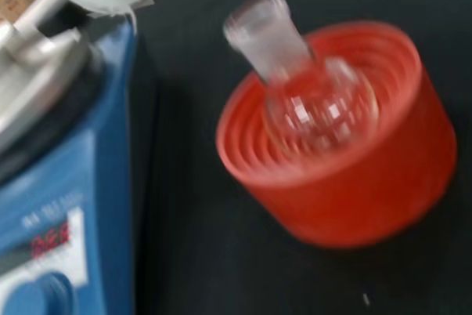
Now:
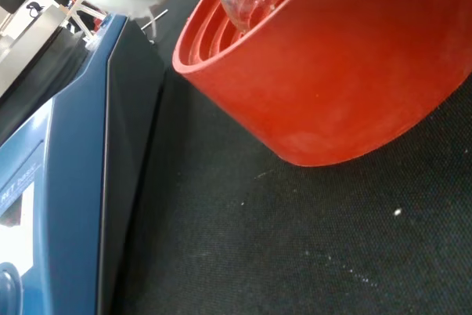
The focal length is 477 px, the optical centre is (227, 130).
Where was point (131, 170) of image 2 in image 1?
[141, 192]
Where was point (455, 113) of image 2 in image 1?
[408, 239]
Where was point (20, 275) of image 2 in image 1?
[74, 287]
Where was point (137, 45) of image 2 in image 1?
[141, 63]
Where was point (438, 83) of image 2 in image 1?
[402, 217]
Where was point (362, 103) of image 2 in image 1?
[354, 223]
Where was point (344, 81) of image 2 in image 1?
[347, 211]
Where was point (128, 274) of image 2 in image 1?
[144, 285]
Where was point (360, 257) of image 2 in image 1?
out of view
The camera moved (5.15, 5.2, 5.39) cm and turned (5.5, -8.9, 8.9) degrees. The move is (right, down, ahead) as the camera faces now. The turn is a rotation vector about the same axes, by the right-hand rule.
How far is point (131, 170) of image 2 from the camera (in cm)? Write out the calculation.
Match in image 1: (141, 192)
Lens distortion: small
With the camera's turn undone = (141, 192) rotated by (-5.5, 8.9, -8.9) degrees = (229, 245)
Shift in x = 229 - 131 = 98 px
Pixels from centre = 229 - 227 = 2 px
Depth = (focal length · move right - pixels from centre · move ahead) / shift = (477 · 5.15 - 2 · 5.39) / 98 = (2456.55 - 10.78) / 98 = 2445.77 / 98 = 25.0 cm
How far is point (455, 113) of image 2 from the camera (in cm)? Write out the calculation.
Match in image 1: (408, 239)
Lens distortion: small
With the camera's turn undone = (408, 239) rotated by (-5.5, 8.9, -8.9) degrees = (525, 260)
Shift in y = 260 - 113 = 147 px
Pixels from centre = 260 - 130 = 130 px
Depth = (focal length · move down - pixels from centre · move ahead) / shift = (477 · 5.2 - 130 · 5.39) / 147 = (2480.4 - 700.7) / 147 = 1779.7 / 147 = 12.1 cm
